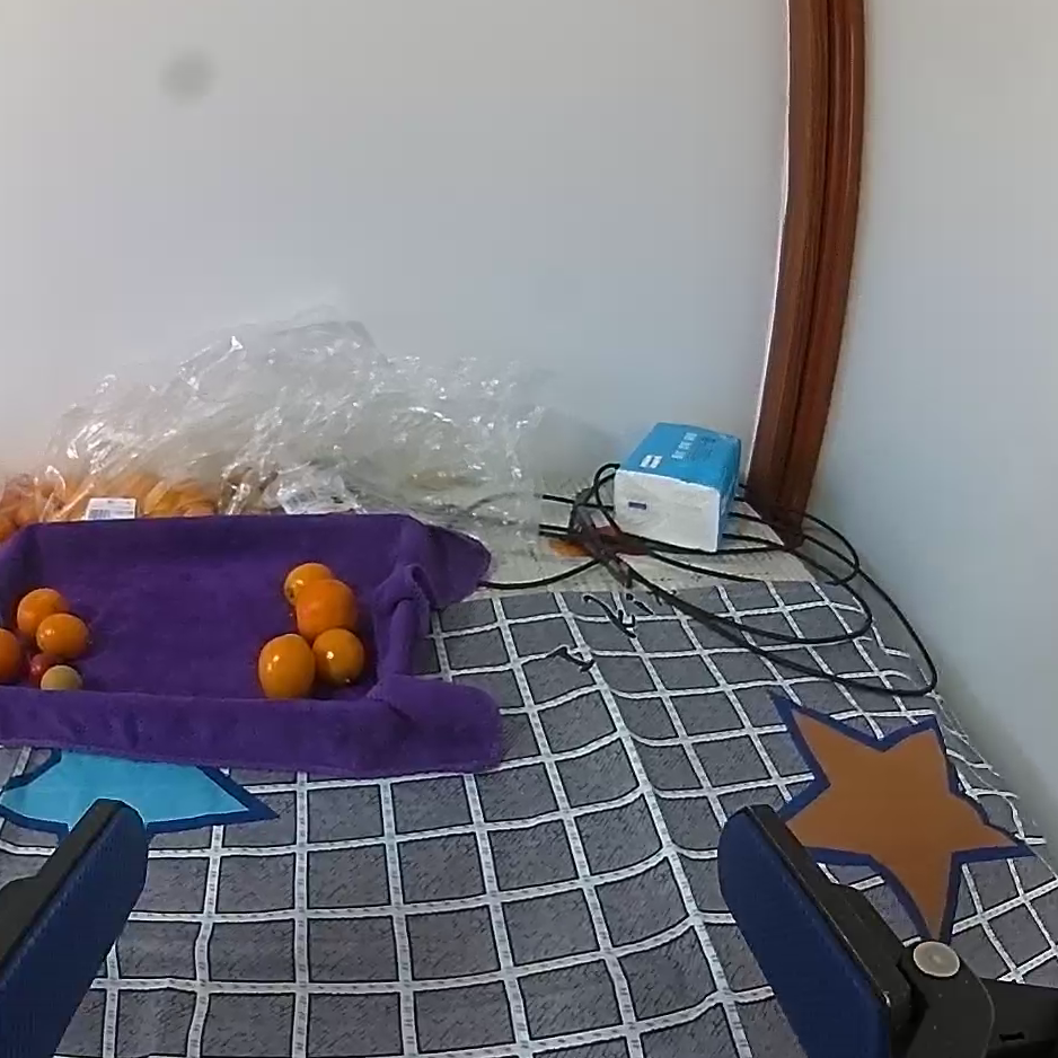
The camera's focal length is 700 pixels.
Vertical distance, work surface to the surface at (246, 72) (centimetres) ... 39
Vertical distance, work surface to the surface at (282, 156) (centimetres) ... 30
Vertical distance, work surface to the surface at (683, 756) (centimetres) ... 0
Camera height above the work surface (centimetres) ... 27
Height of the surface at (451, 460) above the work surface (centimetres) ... 4
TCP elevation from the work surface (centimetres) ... 17
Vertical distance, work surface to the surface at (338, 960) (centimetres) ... 0
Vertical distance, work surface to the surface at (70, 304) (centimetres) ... 20
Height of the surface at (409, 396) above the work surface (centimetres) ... 10
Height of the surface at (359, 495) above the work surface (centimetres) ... 3
